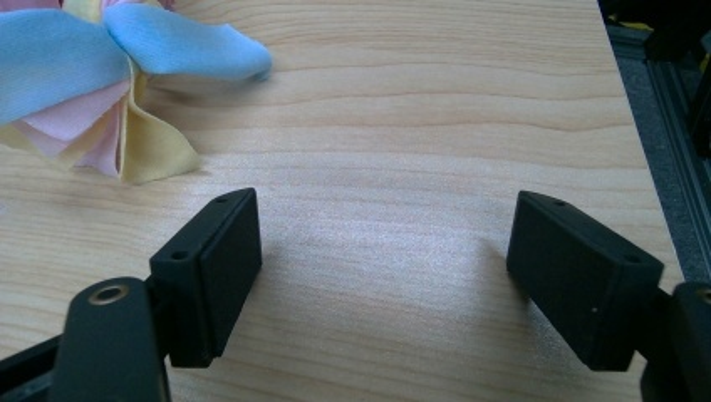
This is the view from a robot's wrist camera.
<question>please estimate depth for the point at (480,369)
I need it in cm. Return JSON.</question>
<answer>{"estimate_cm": 9.0}</answer>
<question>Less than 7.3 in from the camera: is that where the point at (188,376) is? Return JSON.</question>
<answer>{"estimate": true}</answer>
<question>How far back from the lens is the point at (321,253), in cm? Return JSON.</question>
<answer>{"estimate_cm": 10.4}</answer>
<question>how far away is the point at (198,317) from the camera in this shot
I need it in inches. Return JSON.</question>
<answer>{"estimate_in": 2.5}</answer>
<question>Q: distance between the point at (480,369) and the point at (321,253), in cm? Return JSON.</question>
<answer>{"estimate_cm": 5.1}</answer>
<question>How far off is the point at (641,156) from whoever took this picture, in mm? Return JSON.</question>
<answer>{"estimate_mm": 119}</answer>
